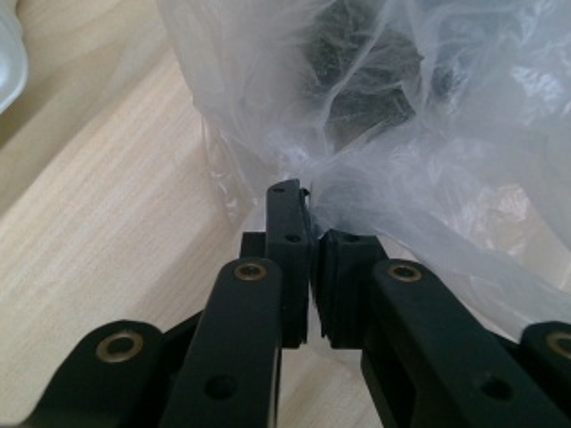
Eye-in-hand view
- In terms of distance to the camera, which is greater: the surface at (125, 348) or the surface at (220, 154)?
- the surface at (220, 154)
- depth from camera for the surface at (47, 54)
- 14.4 centimetres
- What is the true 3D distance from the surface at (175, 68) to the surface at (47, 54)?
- 5.0 centimetres
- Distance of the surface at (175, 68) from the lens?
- 14.6 centimetres
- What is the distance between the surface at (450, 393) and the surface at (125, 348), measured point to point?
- 4.7 centimetres
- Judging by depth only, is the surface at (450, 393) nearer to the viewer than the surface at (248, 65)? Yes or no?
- yes
